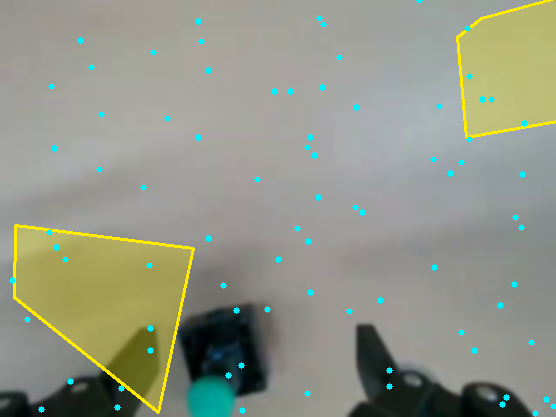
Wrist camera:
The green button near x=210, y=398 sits 163 mm from the gripper's fingertips.
